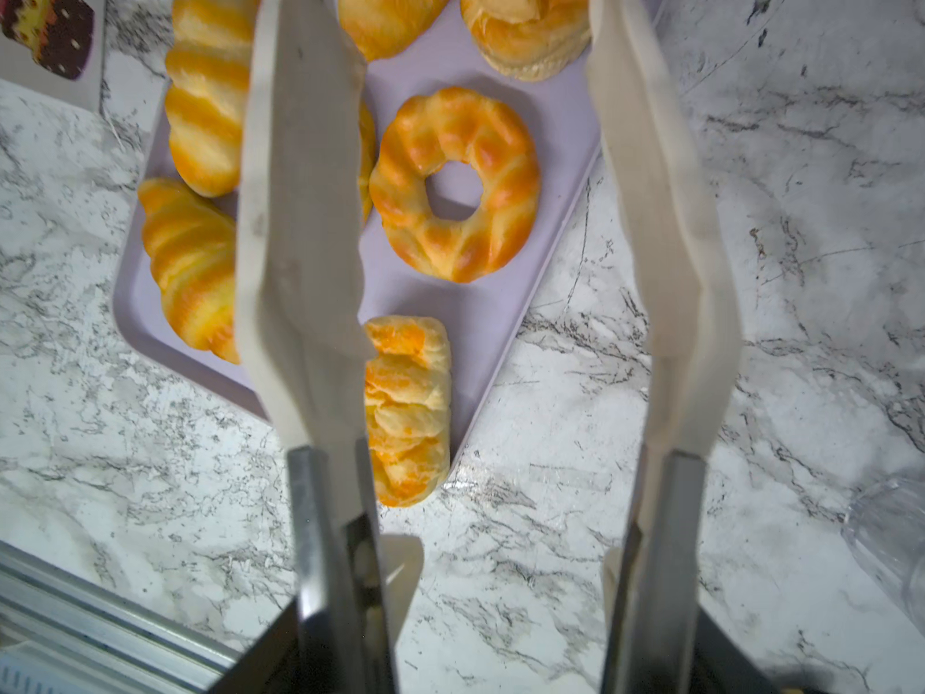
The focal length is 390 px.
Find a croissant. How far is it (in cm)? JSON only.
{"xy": [187, 229], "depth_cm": 23.8}
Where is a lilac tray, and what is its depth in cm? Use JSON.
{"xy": [480, 309], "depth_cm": 26.1}
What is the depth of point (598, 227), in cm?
25.0
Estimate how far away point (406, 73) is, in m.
0.246
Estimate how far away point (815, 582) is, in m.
0.267
